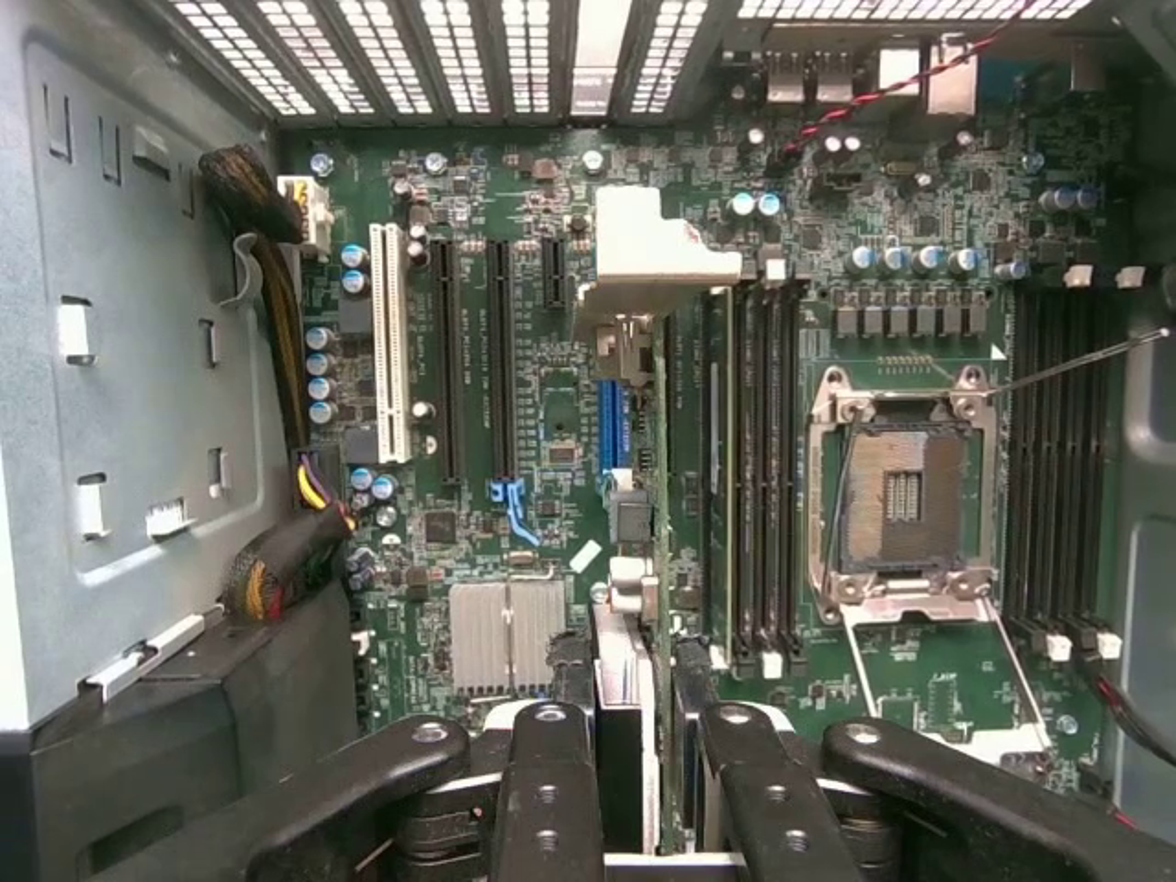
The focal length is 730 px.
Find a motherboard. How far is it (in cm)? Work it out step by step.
Position in the image: (774, 460)
Edge pixels: (315, 441), (1114, 441)
Apparent span = 1114 - 315 = 799 px
True span: about 31.7 cm
Depth = focal length * true span / apparent span = 730 * 31.7 / 799 = 29.0 cm
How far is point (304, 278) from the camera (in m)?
0.270
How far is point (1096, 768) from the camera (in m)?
0.303
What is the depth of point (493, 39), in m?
0.201
